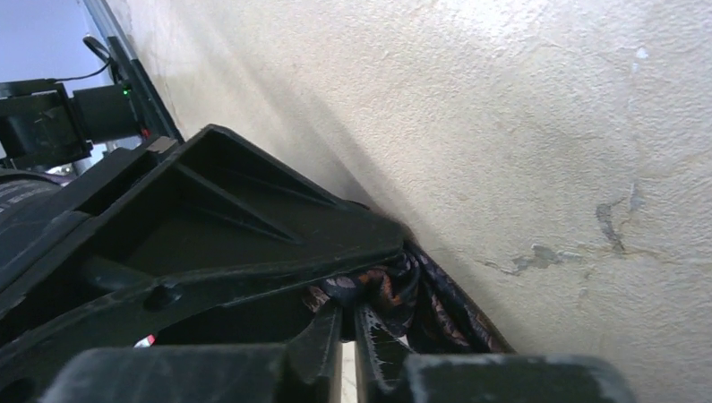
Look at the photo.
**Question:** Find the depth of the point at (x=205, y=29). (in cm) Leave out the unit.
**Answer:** 24.5

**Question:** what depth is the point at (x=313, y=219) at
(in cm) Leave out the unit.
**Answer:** 13.9

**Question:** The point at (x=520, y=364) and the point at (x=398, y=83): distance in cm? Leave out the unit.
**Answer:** 10.5

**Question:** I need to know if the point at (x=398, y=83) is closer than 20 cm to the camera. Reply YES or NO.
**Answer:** YES

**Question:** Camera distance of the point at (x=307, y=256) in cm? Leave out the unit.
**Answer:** 12.7

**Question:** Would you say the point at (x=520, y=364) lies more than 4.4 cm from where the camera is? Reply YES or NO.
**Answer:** NO

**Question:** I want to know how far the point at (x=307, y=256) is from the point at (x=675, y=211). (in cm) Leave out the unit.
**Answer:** 9.5

